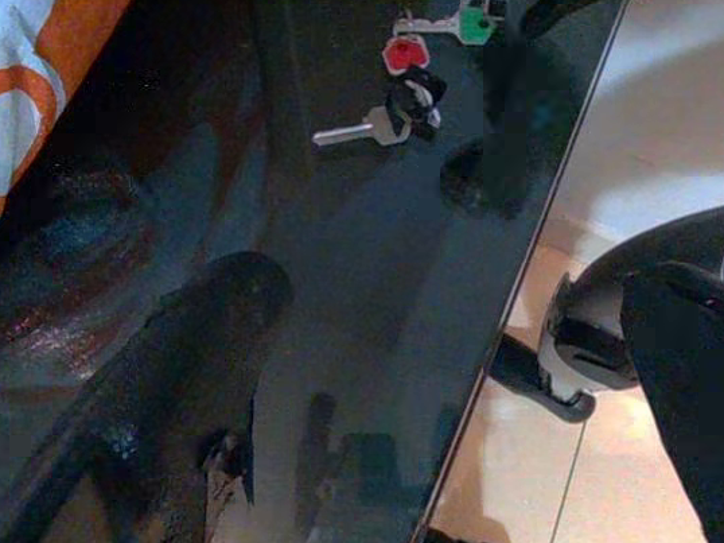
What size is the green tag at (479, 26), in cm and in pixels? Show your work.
Actual size ≈ 1.9 cm
Edge pixels: (459, 26), (495, 26)
Apparent size = 495 − 459 = 36 px
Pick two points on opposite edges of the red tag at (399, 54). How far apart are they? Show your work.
Actual size ≈ 2.3 cm
Edge pixels: (383, 60), (426, 46)
Apparent size = √((426 − 383)² + (60 − 46)²) = 45 px
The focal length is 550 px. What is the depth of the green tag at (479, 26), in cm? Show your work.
Depth = focal length × actual size ÷ apparent size = 550 × 1.9 ÷ 36 = 29.0 cm
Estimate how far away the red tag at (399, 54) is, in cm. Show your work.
Depth = focal length × actual size ÷ apparent size = 550 × 2.3 ÷ 45 = 28.1 cm
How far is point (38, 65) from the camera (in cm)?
19.6
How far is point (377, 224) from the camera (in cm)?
24.4
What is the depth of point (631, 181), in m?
0.726
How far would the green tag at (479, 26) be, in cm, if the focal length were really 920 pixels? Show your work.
Depth = focal length × actual size ÷ apparent size = 920 × 1.9 ÷ 36 = 48.6 cm
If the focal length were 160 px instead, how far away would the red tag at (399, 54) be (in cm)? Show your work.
Depth = focal length × actual size ÷ apparent size = 160 × 2.3 ÷ 45 = 8.2 cm
